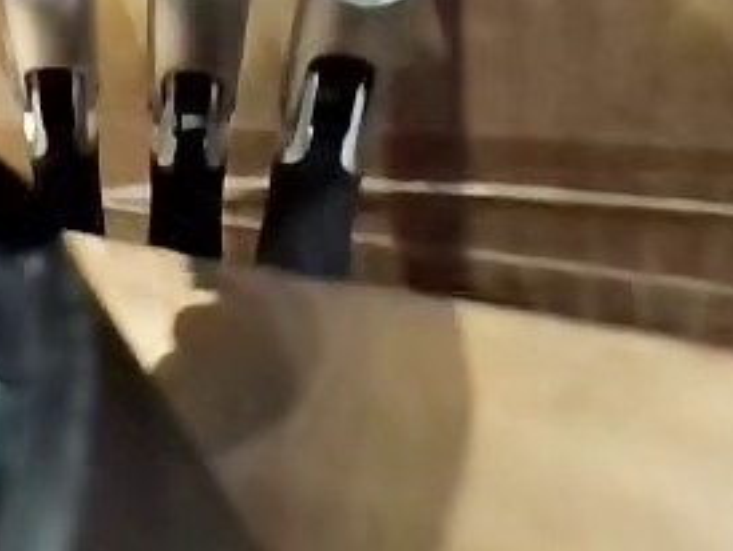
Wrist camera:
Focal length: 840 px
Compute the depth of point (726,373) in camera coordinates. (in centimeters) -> 10.4cm.
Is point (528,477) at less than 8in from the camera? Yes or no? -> Yes.
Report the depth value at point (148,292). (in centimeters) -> 11.4cm.
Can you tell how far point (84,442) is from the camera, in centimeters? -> 8.2cm.
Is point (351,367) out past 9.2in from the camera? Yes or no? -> No.
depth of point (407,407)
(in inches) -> 4.1in.
